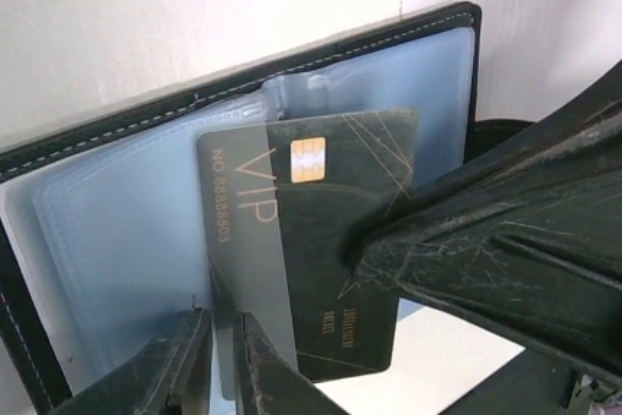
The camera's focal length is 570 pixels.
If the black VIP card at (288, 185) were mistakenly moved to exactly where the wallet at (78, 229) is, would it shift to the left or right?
Left.

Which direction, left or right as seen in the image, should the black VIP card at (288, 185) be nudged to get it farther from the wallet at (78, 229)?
Right.

